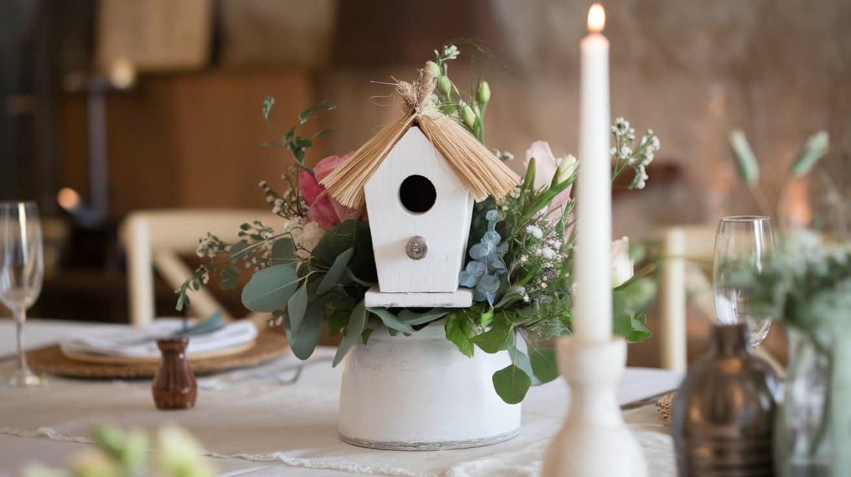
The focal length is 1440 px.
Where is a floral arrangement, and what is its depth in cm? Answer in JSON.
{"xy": [493, 262], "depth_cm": 133.5}
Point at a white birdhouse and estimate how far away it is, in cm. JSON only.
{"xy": [420, 199], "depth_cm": 138.7}
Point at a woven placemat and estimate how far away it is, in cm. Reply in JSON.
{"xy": [200, 367], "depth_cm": 171.7}
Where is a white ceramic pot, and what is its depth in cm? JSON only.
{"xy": [422, 395], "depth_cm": 133.9}
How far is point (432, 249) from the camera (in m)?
1.336
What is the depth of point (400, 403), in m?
1.341
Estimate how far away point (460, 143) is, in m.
1.327
